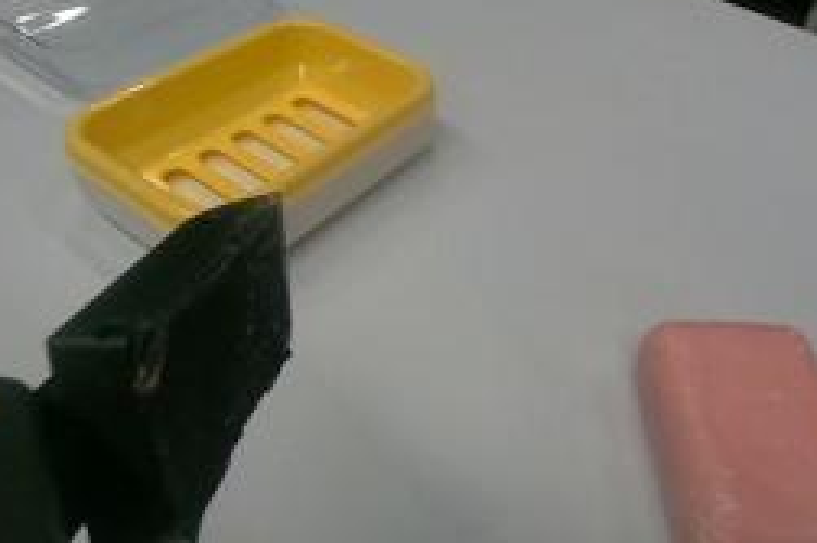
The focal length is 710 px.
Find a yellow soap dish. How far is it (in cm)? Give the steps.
Pixel: (249, 121)
Endpoints: (103, 214), (422, 67)
Size in the image = sqrt((422 - 103)^2 + (214 - 67)^2) = 351 px
Physical size: about 13.8 cm
Depth = focal length * physical size / size in the image = 710 * 13.8 / 351 = 27.9 cm
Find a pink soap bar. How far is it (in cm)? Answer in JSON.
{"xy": [763, 469], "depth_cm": 18.6}
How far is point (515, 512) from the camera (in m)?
0.20
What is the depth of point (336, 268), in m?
0.27
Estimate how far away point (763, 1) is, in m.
1.87
